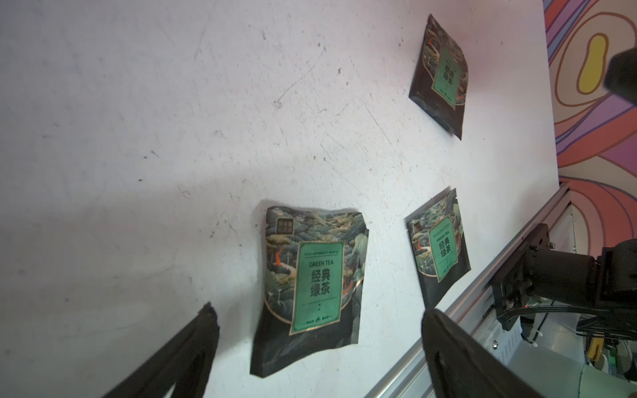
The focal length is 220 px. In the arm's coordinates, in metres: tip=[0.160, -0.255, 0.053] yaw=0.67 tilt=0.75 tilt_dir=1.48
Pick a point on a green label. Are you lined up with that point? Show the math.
Green label: pixel (319, 266)
Going straight down, the gripper lands at: (287, 295)
Offset right in the image: about 0.023 m
Offset up in the image: about 0.011 m
Image right, in the arm's axes = (cos(yaw), sin(yaw)) = (cos(0.67), sin(0.67)) = (0.784, 0.621)
Image up, in the arm's axes = (-sin(yaw), cos(yaw)) = (-0.621, 0.784)
Move = offset right * image right + offset up * image up = 0.023 * (0.784, 0.621) + 0.011 * (-0.621, 0.784) = (0.011, 0.023) m
New position = tip + move = (0.160, -0.255) + (0.011, 0.023) = (0.171, -0.232) m
Distance to move = sqrt(0.011^2 + 0.023^2) = 0.025 m
Lined up (within 0.02 m)? 0.025 >= 0.02, so no
